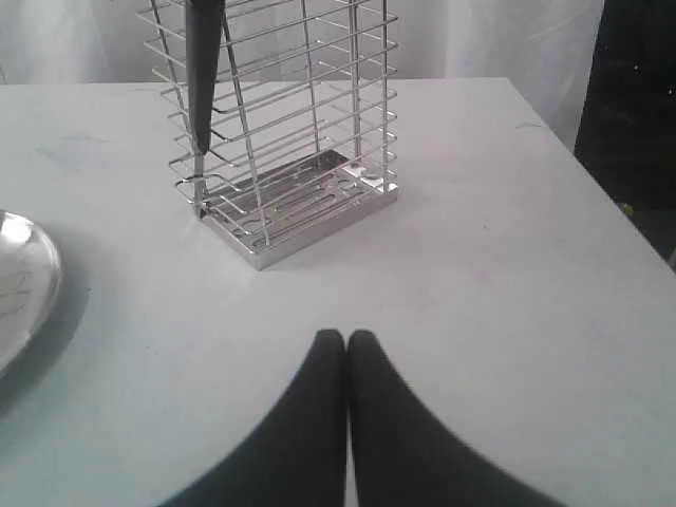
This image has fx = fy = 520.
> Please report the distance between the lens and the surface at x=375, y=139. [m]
I'd say 0.556 m.
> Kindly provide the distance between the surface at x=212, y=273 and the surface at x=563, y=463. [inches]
About 10.0 in, straight-line.
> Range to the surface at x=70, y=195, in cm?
Roughly 47.4 cm from the viewpoint.
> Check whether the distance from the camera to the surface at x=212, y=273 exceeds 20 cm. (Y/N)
Y
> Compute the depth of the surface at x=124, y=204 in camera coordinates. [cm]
Maybe 46.2 cm.
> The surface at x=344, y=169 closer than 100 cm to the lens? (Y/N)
Y
